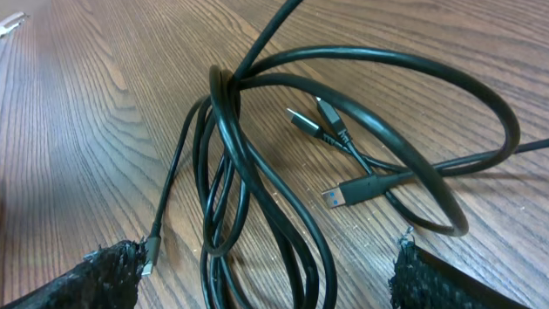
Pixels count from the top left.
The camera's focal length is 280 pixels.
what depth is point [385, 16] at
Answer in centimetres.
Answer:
26.1 centimetres.
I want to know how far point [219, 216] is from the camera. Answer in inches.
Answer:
7.5 inches.
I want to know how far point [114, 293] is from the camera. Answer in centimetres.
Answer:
7.8 centimetres.
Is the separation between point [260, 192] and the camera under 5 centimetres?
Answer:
No.
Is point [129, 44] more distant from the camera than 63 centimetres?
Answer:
No.
